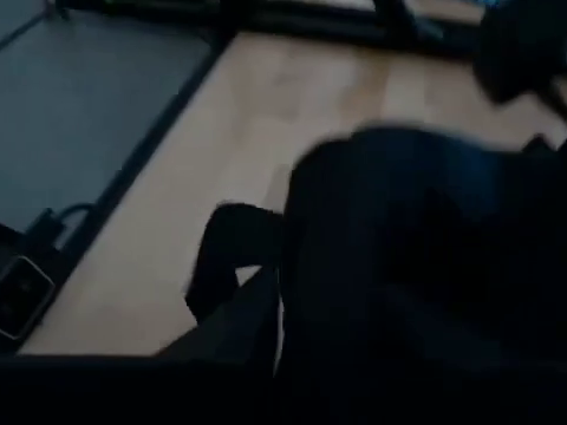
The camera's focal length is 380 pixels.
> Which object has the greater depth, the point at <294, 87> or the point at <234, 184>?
The point at <294, 87>
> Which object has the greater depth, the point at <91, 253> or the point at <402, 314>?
The point at <91, 253>
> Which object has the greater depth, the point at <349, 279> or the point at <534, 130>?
The point at <534, 130>
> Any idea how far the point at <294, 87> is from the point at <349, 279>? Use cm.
36.9 centimetres
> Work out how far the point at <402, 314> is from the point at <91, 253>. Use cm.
27.8 centimetres
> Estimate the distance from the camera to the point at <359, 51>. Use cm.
48.6 centimetres
